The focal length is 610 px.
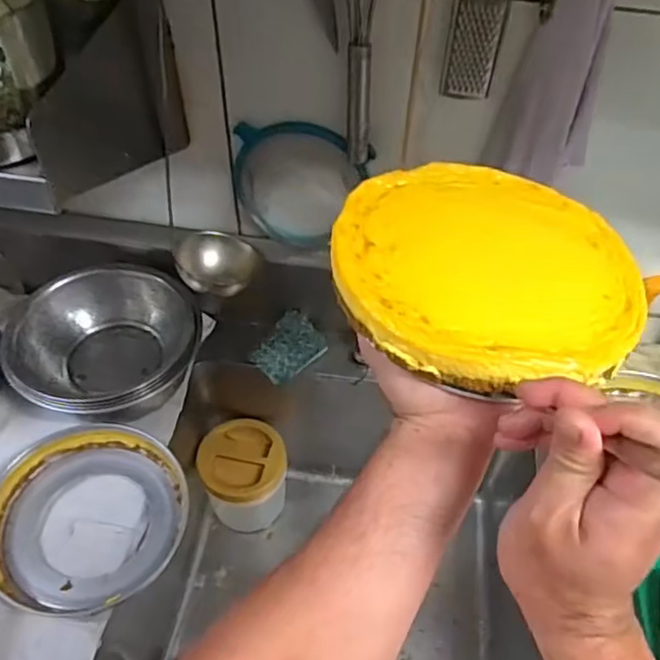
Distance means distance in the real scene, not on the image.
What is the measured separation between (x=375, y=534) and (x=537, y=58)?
525 millimetres

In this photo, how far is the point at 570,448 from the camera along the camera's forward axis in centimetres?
28.4

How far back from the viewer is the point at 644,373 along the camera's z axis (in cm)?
89.4

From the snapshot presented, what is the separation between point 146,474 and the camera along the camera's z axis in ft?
2.646

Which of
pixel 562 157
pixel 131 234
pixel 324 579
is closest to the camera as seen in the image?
pixel 324 579

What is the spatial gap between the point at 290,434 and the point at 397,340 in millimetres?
777

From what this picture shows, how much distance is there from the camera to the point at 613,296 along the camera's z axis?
0.409m

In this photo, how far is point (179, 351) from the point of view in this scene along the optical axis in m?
0.841

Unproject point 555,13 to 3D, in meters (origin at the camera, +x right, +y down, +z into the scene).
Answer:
(0.219, -0.306, 0.607)

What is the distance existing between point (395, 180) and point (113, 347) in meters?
0.579

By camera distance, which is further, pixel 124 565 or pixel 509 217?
pixel 124 565

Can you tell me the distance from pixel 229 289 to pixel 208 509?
0.447m

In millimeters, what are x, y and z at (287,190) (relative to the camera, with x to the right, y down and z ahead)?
(-52, -175, 789)

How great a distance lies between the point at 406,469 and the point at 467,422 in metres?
0.048

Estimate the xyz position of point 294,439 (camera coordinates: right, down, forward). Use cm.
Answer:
(-6.4, 20.0, 111.1)

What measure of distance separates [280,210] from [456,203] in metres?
0.376

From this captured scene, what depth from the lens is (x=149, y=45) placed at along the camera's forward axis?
67.2cm

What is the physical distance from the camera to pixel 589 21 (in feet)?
1.979

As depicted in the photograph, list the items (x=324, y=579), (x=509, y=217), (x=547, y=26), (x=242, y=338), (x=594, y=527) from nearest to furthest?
(x=594, y=527) < (x=324, y=579) < (x=509, y=217) < (x=547, y=26) < (x=242, y=338)

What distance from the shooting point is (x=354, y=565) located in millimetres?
346

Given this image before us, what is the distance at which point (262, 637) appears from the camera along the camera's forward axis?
33.4 cm

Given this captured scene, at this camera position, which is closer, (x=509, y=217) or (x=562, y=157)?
(x=509, y=217)
